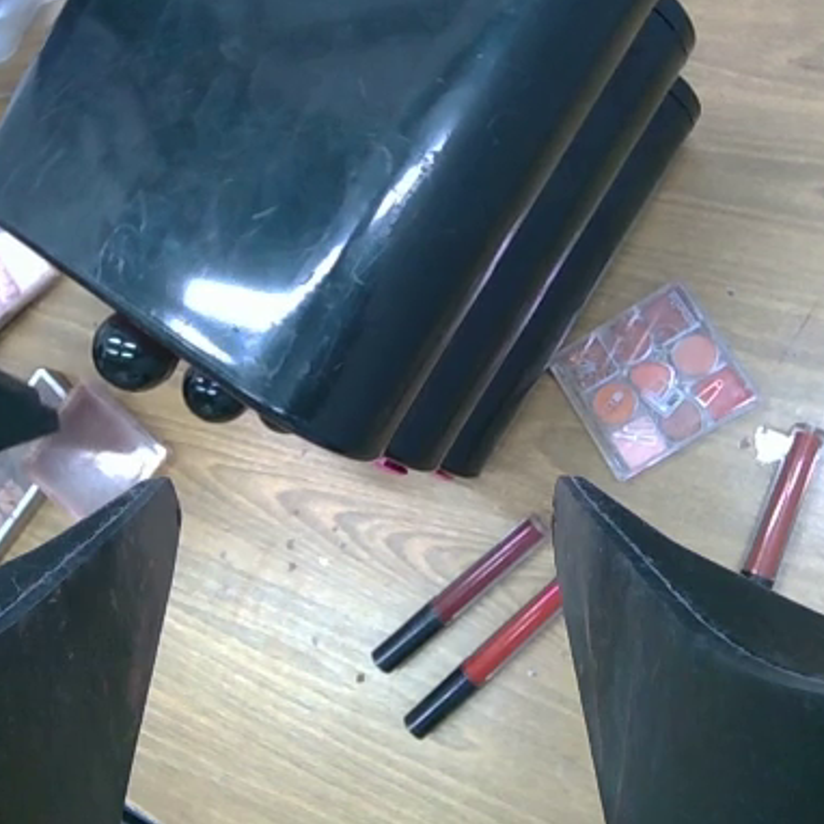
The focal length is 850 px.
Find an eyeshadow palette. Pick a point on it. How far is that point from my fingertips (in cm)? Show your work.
Where the fingertips would meet: at (361, 496), depth: about 14.9 cm
Eyeshadow palette: at (652, 380), depth: about 38.1 cm
Forward = object depth - fingertip depth = 38.1 - 14.9 = 23.2 cm
Right of the fingertips: about 12.1 cm
Down from the fingertips: about -2.1 cm
Straight-line distance = sqrt(forward^2 + right^2 + down^2) = sqrt(23.2^2 + 12.1^2 + (-2.1)^2) = 26.2 cm
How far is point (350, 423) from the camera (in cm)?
25.2
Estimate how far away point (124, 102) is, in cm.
28.1
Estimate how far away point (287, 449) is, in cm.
44.8
